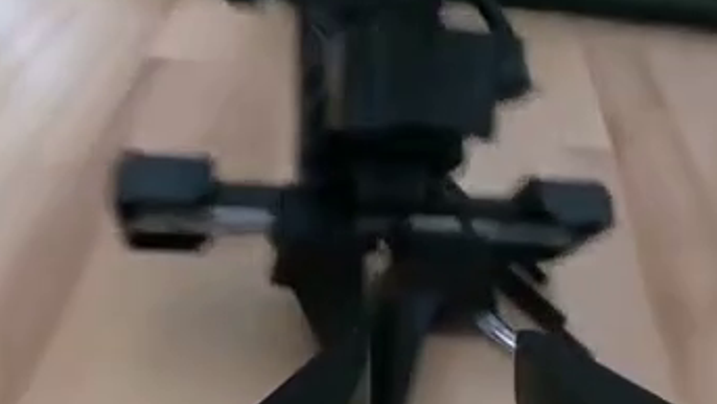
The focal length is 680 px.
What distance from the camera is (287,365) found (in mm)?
257

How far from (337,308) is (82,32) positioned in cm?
29.2

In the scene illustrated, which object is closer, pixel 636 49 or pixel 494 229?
pixel 494 229

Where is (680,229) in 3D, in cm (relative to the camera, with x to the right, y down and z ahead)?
(16.1, 1.4, 33.1)

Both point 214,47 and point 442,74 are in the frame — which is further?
point 214,47

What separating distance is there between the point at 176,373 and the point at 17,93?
0.693 ft

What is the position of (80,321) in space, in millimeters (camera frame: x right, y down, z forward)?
(-109, 47, 266)

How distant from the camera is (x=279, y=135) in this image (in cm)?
36.6

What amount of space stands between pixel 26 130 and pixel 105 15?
0.12 m

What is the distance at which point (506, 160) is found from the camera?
14.28 inches

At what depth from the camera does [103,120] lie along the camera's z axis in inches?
14.36

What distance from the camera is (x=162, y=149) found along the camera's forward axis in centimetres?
35.0

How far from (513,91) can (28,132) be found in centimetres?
25.8

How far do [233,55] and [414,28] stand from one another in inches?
9.63

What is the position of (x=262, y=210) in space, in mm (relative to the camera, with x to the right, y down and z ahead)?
(-32, 3, 229)

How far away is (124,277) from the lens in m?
0.28

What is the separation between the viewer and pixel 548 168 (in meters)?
0.36

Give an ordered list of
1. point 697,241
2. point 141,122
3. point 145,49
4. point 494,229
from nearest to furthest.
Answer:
point 494,229 < point 697,241 < point 141,122 < point 145,49

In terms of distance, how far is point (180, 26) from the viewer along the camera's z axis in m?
0.45

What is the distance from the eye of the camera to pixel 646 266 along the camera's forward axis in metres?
0.31

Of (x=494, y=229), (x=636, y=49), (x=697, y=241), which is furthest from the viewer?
(x=636, y=49)

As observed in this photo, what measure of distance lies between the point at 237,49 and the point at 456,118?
25.9cm

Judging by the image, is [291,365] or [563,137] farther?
[563,137]
